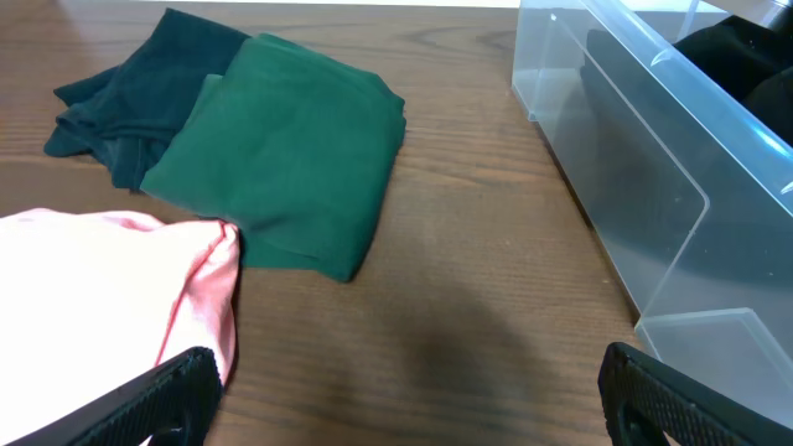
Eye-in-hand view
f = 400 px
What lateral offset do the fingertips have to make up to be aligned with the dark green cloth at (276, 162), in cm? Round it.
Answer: Something like 7 centimeters left.
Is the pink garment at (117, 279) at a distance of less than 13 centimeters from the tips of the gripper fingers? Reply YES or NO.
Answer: NO
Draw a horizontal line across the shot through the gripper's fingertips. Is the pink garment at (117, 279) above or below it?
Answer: In the shot, the pink garment at (117, 279) is above the gripper's fingertips.
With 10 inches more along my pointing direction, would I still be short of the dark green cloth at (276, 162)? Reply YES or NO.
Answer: NO
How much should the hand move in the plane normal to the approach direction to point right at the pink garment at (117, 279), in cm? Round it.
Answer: Go 14 centimeters left and 4 centimeters down.
